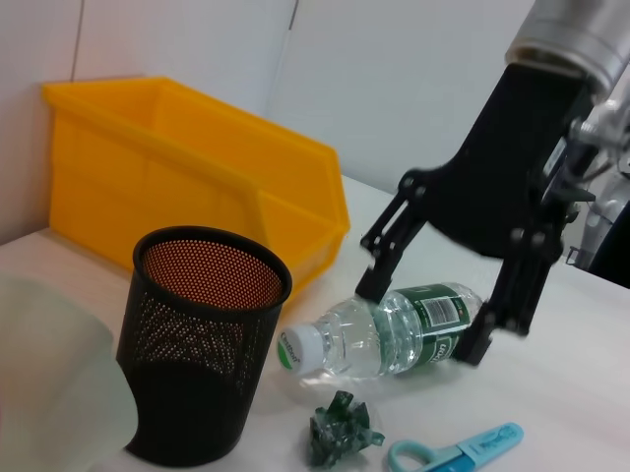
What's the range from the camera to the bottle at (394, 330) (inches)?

approx. 16.5 inches

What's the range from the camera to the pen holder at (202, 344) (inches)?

approx. 11.4 inches

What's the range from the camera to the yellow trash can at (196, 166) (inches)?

approx. 15.9 inches

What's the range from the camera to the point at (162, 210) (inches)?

approx. 16.9 inches

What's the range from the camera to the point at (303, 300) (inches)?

approx. 20.1 inches

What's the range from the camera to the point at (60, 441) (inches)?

approx. 11.3 inches

